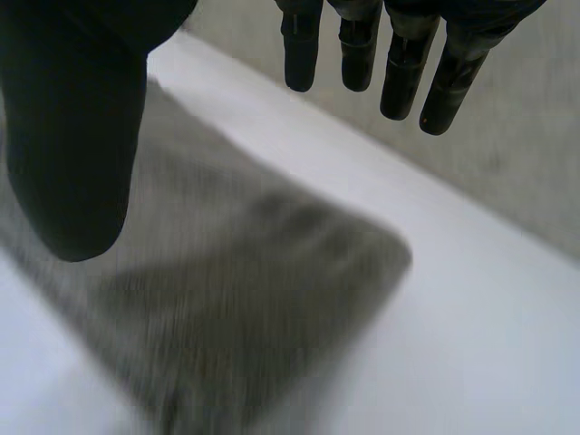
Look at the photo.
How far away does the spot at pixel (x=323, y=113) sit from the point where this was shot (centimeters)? It's about 71.4 centimeters away.
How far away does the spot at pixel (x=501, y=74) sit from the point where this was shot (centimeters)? It's about 54.4 centimeters away.
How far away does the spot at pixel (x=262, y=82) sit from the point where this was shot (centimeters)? It's about 74.1 centimeters away.
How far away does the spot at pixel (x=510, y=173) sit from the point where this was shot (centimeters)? It's about 56.6 centimeters away.
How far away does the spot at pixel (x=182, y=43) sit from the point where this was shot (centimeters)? It's about 78.3 centimeters away.
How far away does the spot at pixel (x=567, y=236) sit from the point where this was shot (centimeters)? It's about 54.2 centimeters away.
